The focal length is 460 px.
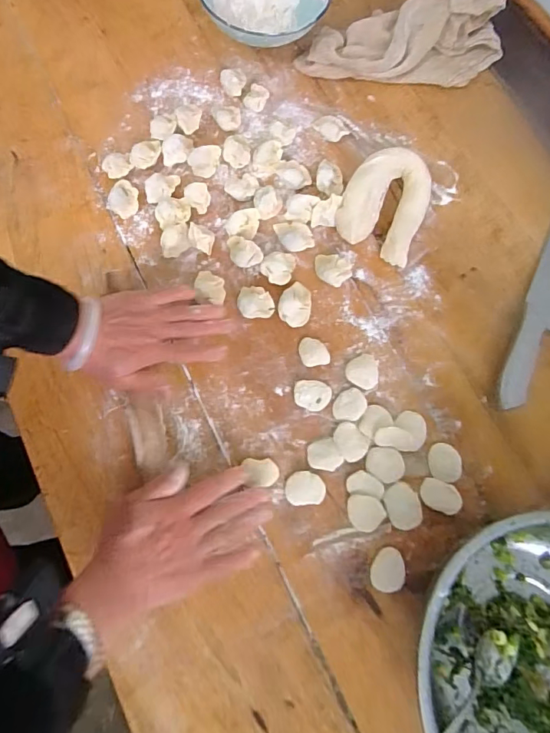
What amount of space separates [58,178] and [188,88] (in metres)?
0.21

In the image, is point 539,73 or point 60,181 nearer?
point 60,181

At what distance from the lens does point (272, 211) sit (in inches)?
21.24

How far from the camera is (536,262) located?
1.840 feet

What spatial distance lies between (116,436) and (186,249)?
0.723ft

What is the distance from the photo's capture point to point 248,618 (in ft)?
1.70

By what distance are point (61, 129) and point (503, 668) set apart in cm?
74.0

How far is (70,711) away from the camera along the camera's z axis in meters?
0.40

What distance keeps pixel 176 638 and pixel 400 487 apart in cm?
25.8

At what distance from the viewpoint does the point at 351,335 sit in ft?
1.77

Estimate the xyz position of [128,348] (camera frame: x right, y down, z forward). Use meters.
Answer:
(-0.150, -0.029, 0.470)

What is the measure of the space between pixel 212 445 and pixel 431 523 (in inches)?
9.22

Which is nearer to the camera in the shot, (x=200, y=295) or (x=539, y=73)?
(x=200, y=295)

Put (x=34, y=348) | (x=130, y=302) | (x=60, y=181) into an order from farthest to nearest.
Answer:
(x=60, y=181) > (x=130, y=302) > (x=34, y=348)

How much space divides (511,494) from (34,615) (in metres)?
0.45

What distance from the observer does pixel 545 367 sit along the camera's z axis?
1.813 ft

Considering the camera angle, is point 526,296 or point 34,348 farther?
point 526,296

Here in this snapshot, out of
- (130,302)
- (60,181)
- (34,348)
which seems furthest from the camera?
(60,181)

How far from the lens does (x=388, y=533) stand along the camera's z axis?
0.53 m

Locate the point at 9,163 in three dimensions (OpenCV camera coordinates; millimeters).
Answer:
(-342, -264, 528)

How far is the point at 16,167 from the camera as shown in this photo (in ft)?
1.73

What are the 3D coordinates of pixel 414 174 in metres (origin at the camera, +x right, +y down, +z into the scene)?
(0.170, -0.243, 0.532)

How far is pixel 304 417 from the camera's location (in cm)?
53.1
